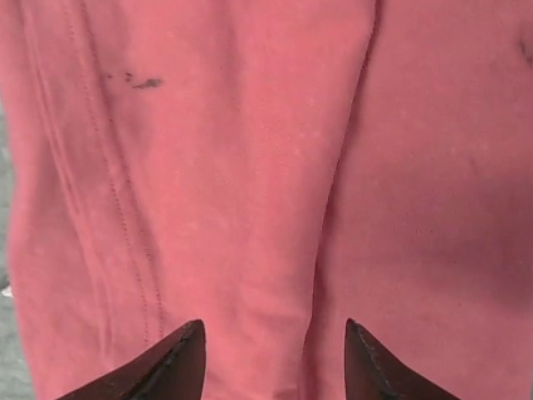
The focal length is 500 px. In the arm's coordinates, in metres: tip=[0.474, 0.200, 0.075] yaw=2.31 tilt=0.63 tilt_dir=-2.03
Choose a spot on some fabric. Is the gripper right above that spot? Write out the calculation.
Fabric: at (273, 159)
Going straight down, the gripper lands at: (311, 283)
Offset right in the image: about -0.015 m
Offset up in the image: about 0.049 m
Image right, in the arm's axes = (cos(yaw), sin(yaw)) = (cos(2.31), sin(2.31)) = (-0.674, 0.739)
Image up, in the arm's axes = (-sin(yaw), cos(yaw)) = (-0.739, -0.674)
Move = offset right * image right + offset up * image up = -0.015 * (-0.674, 0.739) + 0.049 * (-0.739, -0.674) = (-0.026, -0.044) m
Goal = tip + move = (0.474, 0.200) + (-0.026, -0.044) = (0.448, 0.156) m
Distance to move = sqrt((-0.026)^2 + (-0.044)^2) = 0.051 m
Lined up (within 0.02 m)? 0.051 >= 0.02, so no
